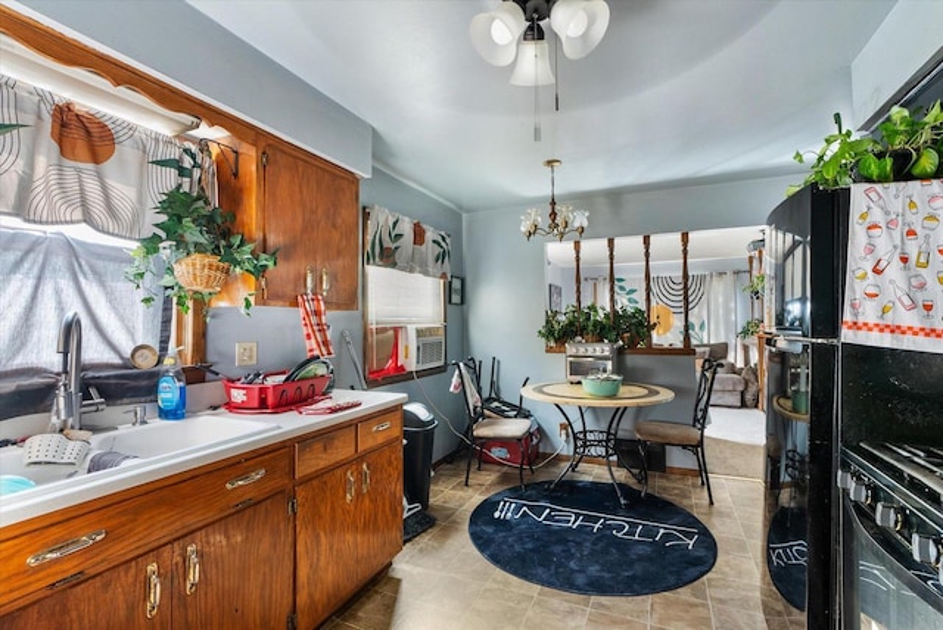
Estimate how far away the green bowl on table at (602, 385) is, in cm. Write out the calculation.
Endpoints: (581, 384), (621, 384)
Actual size ≈ 28.1 cm
Apparent size = 621 − 581 = 40 px
Focal length ≈ 440 px
Distance from the camera = focal length × actual size / apparent size = 440 × 28.1 / 40 = 309.1 cm
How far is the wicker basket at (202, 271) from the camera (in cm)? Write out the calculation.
Endpoints: (173, 272), (230, 272)
Actual size ≈ 21.7 cm
Apparent size = 230 − 173 = 57 px
Distance from the camera = focal length × actual size / apparent size = 440 × 21.7 / 57 = 167.5 cm
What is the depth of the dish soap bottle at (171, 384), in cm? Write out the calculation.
Endpoints: (171, 351), (171, 420)
Actual size ≈ 26.8 cm
Apparent size = 420 − 351 = 69 px
Distance from the camera = focal length × actual size / apparent size = 440 × 26.8 / 69 = 170.9 cm
